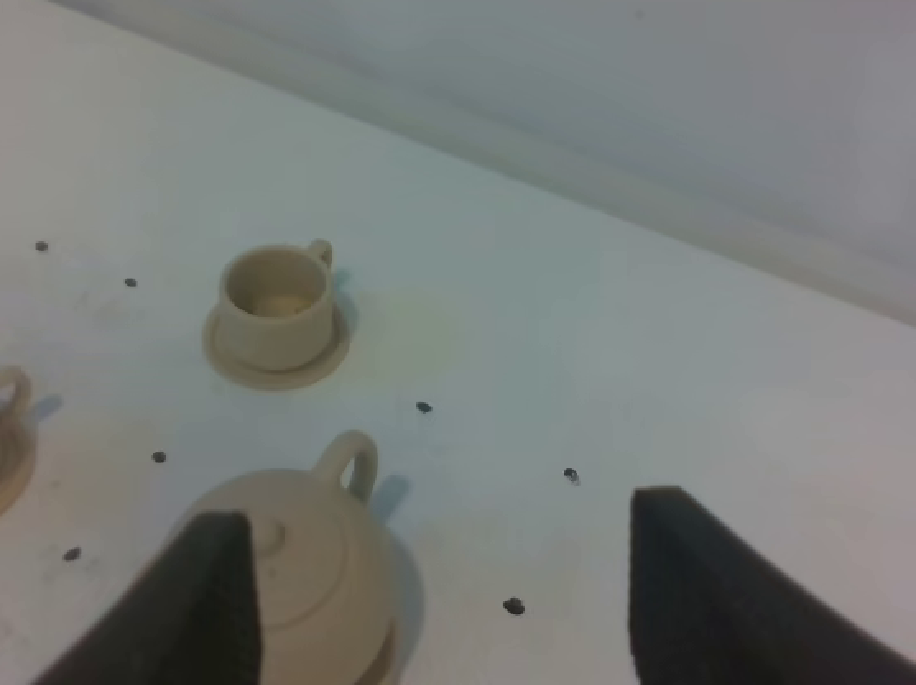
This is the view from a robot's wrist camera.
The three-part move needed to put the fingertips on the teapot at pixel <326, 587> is 0.025 metres left, 0.147 metres down and 0.176 metres forward.
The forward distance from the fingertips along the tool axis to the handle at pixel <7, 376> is 0.290 metres.
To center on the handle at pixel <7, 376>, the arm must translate left.
